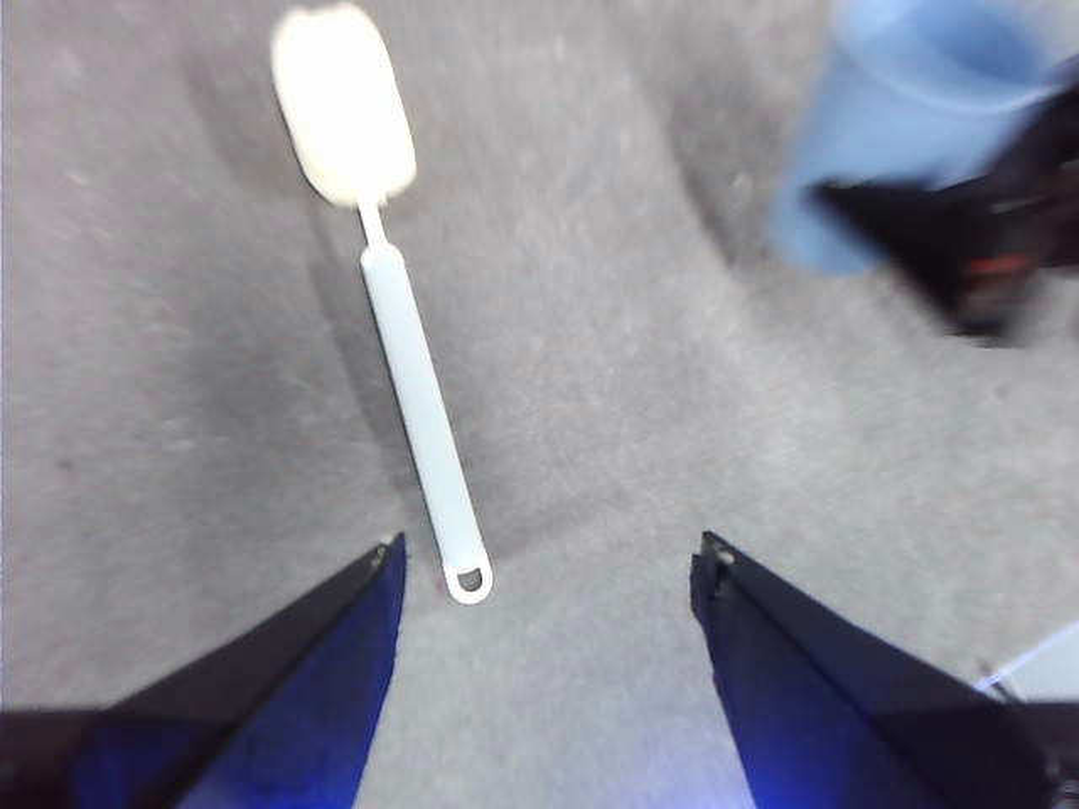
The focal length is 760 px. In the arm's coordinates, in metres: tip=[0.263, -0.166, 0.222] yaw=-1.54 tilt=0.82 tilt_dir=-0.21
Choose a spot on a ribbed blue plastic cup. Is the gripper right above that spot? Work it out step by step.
Ribbed blue plastic cup: at (901, 113)
Going straight down, the gripper lands at: (426, 678)
Gap right in the picture ≈ 0.137 m
Gap up in the picture ≈ 0.175 m
Picture right, in the arm's axes = (cos(yaw), sin(yaw)) = (cos(-1.54), sin(-1.54)) = (0.031, -1.000)
Picture up, in the arm's axes = (-sin(yaw), cos(yaw)) = (1.000, 0.031)
Move = gap right × picture right + gap up × picture up = 0.137 × (0.031, -1.000) + 0.175 × (1.000, 0.031) = (0.179, -0.132) m
Goal = tip + move = (0.263, -0.166) + (0.179, -0.132) = (0.442, -0.298) m
Distance to move = √(0.179² + (-0.132)²) = 0.222 m
Lined up (within 0.02 m)? 0.222 ≥ 0.02, so no
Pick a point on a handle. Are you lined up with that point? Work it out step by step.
Handle: at (407, 349)
Going straight down, the gripper lands at: (426, 678)
Gap right in the picture ≈ -0.021 m
Gap up in the picture ≈ 0.138 m
Picture right, in the arm's axes = (cos(yaw), sin(yaw)) = (cos(-1.54), sin(-1.54)) = (0.031, -1.000)
Picture up, in the arm's axes = (-sin(yaw), cos(yaw)) = (1.000, 0.031)
Move = gap right × picture right + gap up × picture up = -0.021 × (0.031, -1.000) + 0.138 × (1.000, 0.031) = (0.137, 0.025) m
Goal = tip + move = (0.263, -0.166) + (0.137, 0.025) = (0.400, -0.141) m
Distance to move = √(0.137² + 0.025²) = 0.139 m
Lined up (within 0.02 m)? 0.139 ≥ 0.02, so no
